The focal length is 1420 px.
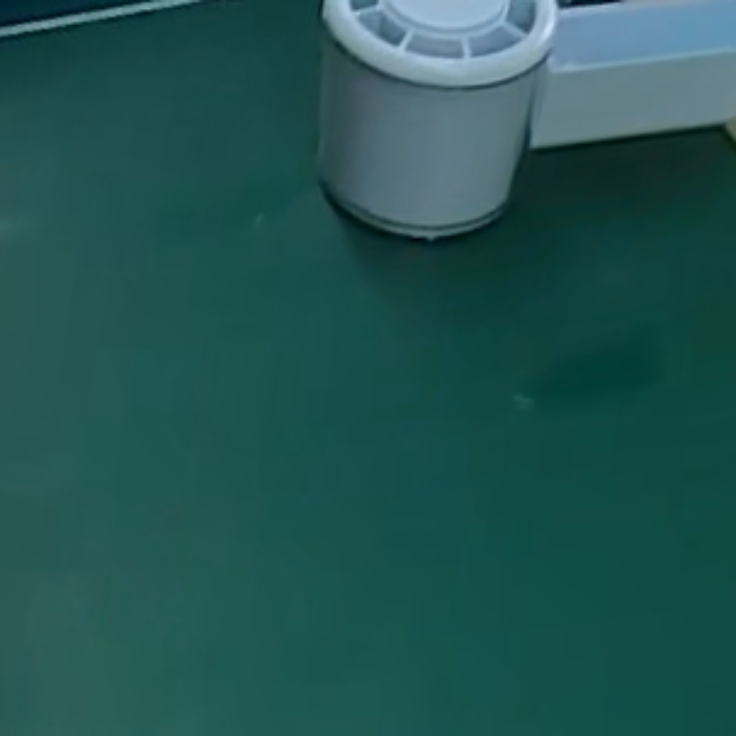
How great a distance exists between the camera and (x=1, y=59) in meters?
0.42

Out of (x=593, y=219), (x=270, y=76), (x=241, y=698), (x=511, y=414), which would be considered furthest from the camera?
(x=270, y=76)

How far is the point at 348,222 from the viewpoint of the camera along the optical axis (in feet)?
1.27

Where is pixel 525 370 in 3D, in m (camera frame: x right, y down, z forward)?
(0.040, 0.001, 0.359)

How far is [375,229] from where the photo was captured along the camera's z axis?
384mm

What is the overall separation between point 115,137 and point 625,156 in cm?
14.4

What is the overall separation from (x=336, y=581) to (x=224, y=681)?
3.7cm

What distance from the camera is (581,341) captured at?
36.6 cm

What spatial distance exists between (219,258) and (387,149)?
0.06 meters

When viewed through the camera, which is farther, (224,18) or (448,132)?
(224,18)

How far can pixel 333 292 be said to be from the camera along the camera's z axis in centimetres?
37.9

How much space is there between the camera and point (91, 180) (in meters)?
0.40

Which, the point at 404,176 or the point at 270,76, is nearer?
the point at 404,176

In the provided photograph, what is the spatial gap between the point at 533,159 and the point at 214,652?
0.520 ft

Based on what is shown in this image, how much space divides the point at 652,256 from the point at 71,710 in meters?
0.19

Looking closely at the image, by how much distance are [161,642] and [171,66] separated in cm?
19.0

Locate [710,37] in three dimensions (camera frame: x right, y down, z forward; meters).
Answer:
(0.091, -0.088, 0.392)

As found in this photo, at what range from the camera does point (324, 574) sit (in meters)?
0.33

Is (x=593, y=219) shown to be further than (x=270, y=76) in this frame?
No

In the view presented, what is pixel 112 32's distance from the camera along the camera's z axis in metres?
0.44

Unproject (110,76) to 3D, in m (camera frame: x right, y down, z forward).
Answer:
(-0.077, -0.087, 0.426)

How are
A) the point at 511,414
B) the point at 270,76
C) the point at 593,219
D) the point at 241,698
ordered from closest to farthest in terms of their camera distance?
the point at 241,698 → the point at 511,414 → the point at 593,219 → the point at 270,76

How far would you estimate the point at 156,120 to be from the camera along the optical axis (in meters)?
0.42
